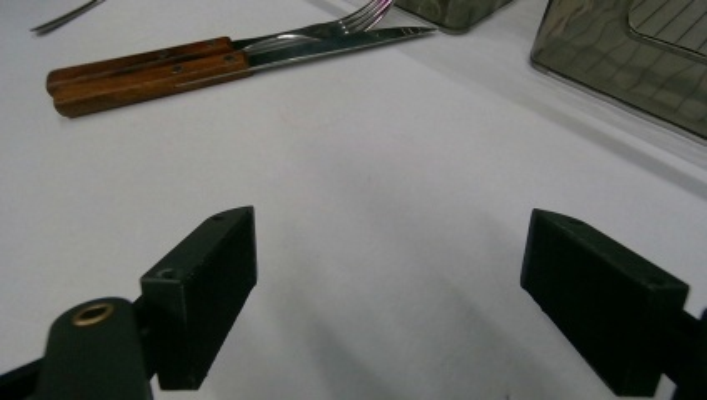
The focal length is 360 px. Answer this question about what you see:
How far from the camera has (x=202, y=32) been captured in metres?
0.228

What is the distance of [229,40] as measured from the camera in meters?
0.203

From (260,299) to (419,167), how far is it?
0.081 meters

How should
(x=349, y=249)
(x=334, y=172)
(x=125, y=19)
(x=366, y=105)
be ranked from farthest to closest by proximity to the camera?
(x=125, y=19) → (x=366, y=105) → (x=334, y=172) → (x=349, y=249)

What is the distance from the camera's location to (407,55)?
0.199 meters

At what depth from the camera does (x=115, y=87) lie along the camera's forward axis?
0.183 m

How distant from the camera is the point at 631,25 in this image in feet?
0.493

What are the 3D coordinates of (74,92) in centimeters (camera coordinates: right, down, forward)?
(-14.1, -5.4, 18.1)

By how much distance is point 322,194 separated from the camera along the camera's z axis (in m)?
0.146

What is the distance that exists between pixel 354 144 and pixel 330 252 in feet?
0.179

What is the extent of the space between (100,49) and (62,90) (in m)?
0.058

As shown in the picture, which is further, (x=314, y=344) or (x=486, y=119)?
(x=486, y=119)

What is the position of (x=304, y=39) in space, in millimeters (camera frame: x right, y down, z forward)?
(-28, -92, 208)

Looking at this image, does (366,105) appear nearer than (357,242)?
No

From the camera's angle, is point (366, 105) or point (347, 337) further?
point (366, 105)

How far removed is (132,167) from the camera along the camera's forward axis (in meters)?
0.161

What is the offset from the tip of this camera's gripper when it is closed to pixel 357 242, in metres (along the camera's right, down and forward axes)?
(-0.007, 0.009, 0.019)

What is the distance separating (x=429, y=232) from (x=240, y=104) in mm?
116

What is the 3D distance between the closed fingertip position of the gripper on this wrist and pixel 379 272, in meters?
0.022

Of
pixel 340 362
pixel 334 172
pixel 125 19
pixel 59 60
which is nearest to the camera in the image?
pixel 340 362

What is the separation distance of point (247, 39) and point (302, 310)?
0.164 m

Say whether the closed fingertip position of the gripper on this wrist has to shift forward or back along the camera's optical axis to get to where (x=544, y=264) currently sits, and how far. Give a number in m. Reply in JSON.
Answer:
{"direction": "back", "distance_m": 0.027}

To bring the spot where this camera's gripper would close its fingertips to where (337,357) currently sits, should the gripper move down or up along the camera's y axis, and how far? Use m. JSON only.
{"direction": "down", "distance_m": 0.041}

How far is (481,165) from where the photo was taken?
5.91 inches

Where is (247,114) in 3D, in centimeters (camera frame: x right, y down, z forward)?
(-5.2, -4.2, 17.8)

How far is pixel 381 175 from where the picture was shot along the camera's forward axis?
5.90 inches
